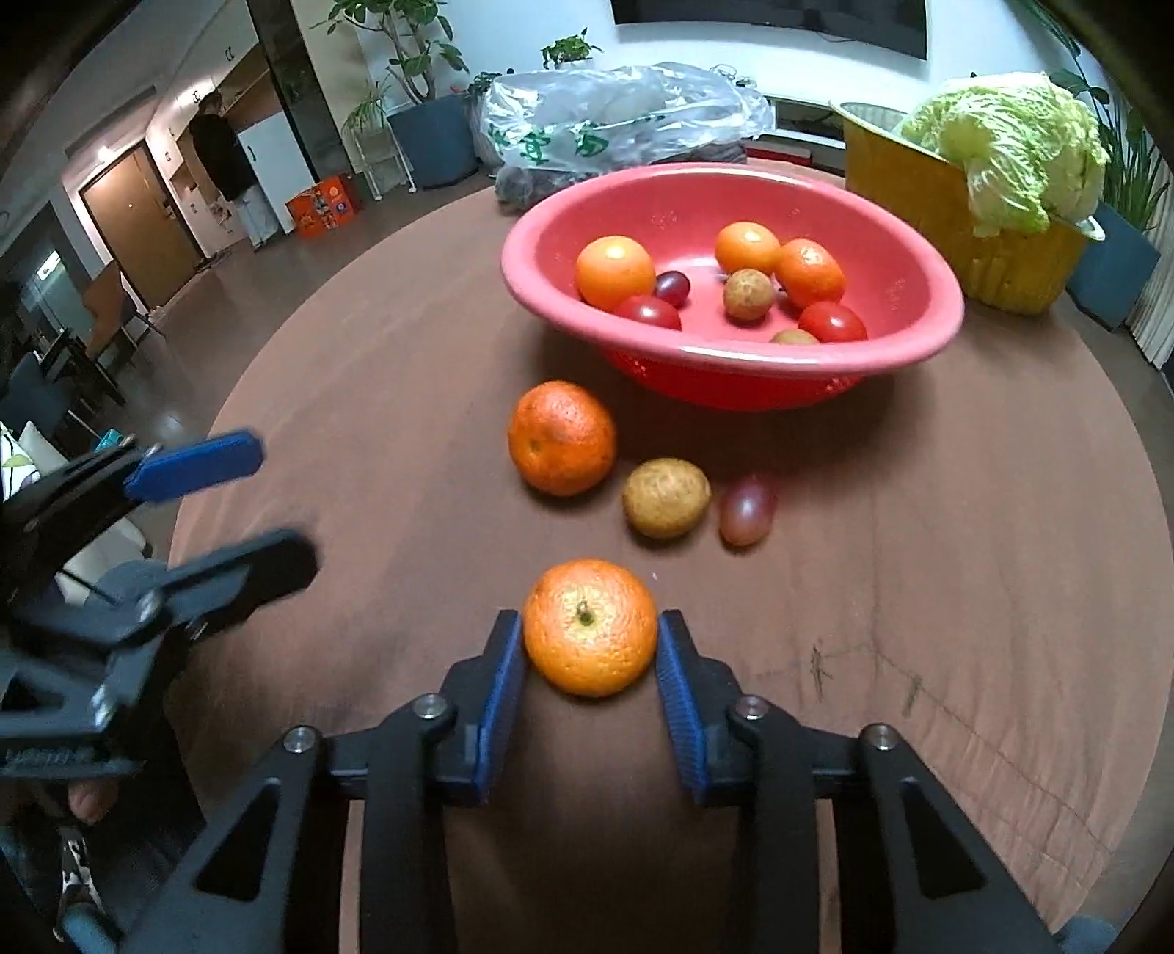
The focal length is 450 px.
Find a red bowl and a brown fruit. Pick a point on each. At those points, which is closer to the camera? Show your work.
Red bowl: pixel (674, 210), depth ≈ 21.5 cm
Brown fruit: pixel (666, 492), depth ≈ 13.1 cm
Comparison: 13.1 < 21.5
Closer to the camera: brown fruit
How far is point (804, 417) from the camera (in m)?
0.164
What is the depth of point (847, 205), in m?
0.168
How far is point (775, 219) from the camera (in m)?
0.202
